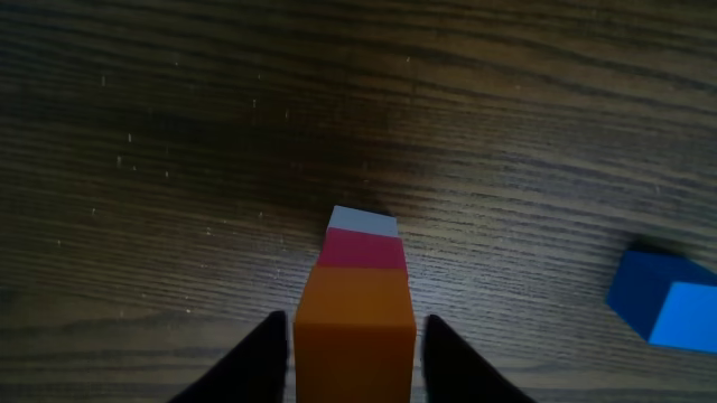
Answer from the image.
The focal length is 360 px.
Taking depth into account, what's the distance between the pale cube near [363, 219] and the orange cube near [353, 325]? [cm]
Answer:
6.5
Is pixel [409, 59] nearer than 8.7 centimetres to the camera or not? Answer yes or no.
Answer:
No
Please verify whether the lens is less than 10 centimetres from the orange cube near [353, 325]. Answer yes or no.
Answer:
Yes
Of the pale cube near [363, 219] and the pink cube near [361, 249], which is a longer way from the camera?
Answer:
pale cube
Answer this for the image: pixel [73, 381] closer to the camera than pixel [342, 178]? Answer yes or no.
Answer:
No
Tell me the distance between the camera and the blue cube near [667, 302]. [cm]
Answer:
12.6
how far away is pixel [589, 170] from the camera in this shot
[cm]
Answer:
14.0
